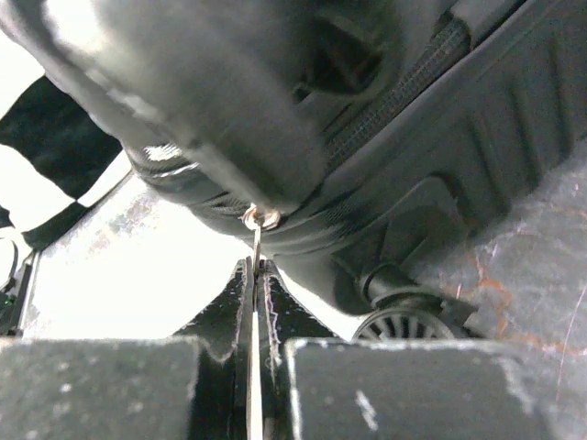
The camera depth at point (457, 186) is 16.5 cm.
The estimated depth of point (421, 326) from the camera is 14.7 cm.
Seen from the camera, point (297, 305) lies at a depth of 9.7 cm.
Looking through the camera, point (39, 286) is about 52.9 cm away.
Point (457, 203) is at a depth of 17.2 cm.
From the viewpoint of this photo, point (393, 281) is 17.2 cm away.
